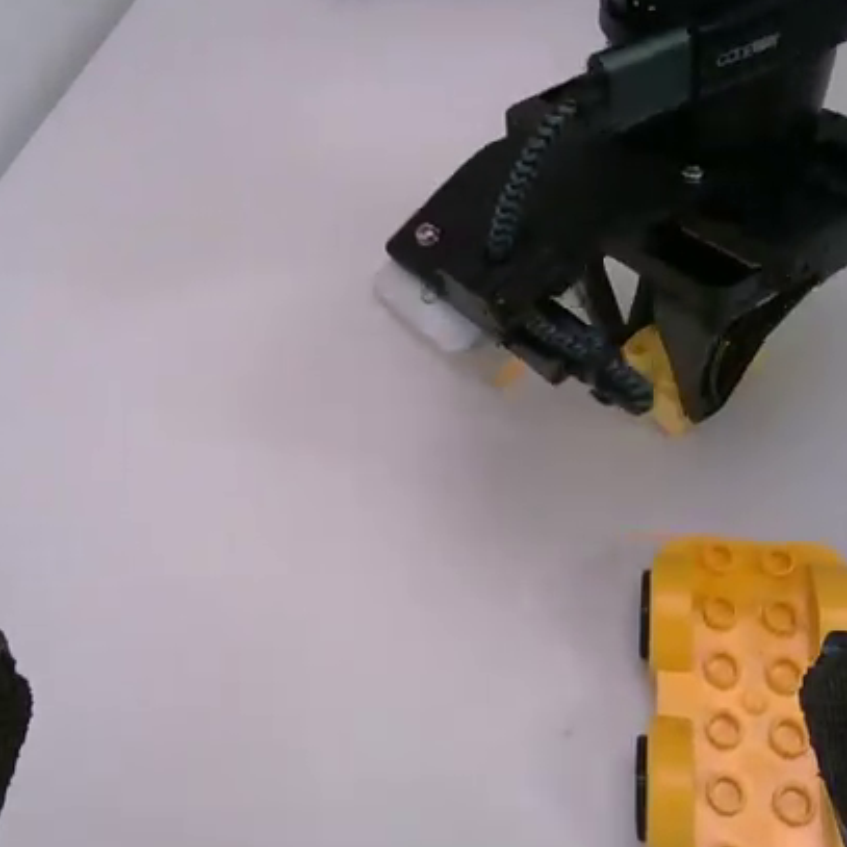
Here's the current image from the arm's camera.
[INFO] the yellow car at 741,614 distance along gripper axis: 0.109 metres
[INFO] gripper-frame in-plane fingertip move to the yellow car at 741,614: 0.096 metres right, 0.089 metres down
